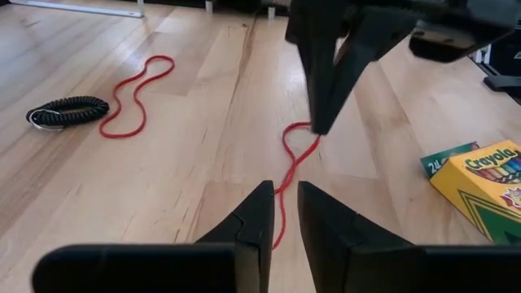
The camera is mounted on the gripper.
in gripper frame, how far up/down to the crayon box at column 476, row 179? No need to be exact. down: 3 cm
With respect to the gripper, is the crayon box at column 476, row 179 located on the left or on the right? right
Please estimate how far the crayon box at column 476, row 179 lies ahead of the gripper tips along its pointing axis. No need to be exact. 7 cm
